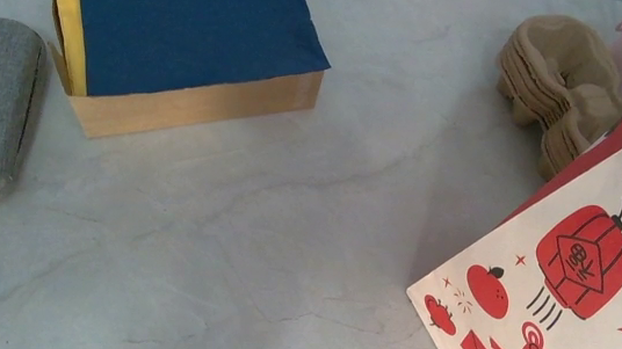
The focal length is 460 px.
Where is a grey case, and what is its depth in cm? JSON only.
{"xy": [16, 48], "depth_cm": 35.8}
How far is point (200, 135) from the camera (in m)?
0.410
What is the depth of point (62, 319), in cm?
32.5
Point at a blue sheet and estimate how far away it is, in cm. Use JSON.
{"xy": [179, 16], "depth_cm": 41.1}
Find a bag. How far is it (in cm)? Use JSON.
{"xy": [599, 292], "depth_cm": 21.3}
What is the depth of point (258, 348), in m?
0.352
